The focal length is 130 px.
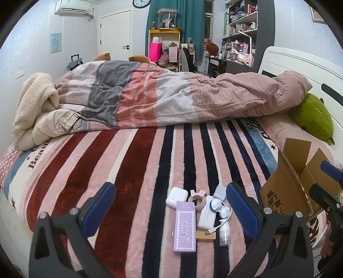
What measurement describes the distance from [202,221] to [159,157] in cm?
22.3

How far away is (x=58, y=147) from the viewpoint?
1.227 ft

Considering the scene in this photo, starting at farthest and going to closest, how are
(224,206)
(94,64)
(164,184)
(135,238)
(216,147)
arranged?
(94,64)
(216,147)
(164,184)
(224,206)
(135,238)

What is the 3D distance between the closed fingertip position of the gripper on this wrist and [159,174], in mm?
217

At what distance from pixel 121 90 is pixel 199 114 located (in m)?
0.339

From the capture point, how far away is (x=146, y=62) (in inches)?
25.95

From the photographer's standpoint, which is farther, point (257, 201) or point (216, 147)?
point (216, 147)

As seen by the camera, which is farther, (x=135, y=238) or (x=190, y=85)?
(x=190, y=85)

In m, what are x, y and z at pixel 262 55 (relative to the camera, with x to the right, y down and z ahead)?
(1.016, -0.997, 0.929)

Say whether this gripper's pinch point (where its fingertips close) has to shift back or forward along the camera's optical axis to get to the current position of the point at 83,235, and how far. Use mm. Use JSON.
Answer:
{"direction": "back", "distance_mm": 86}

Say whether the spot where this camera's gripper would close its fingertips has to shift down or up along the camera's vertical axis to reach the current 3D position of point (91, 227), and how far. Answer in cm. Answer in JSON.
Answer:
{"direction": "down", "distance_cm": 1.7}

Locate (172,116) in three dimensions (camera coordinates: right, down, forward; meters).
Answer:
(0.006, -0.108, 0.500)

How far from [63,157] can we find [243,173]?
596 millimetres

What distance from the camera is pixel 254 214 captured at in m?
0.062

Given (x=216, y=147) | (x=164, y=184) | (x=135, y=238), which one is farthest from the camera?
(x=216, y=147)

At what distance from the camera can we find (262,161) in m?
0.383

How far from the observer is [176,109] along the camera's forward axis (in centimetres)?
49.5

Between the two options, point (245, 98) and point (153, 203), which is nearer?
point (153, 203)

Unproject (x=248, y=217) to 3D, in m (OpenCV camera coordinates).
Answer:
(0.052, 0.049, 0.067)

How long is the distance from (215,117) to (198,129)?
0.291 ft

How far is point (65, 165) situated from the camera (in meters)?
0.322

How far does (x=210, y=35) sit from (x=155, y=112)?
2.796 metres

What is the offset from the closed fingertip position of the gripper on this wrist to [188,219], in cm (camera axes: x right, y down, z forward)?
(3.1, 10.3, 8.0)

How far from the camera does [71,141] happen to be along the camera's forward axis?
16.08 inches

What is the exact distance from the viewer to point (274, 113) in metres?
0.521

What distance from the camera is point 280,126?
45.9 centimetres

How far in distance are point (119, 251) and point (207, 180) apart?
275 millimetres
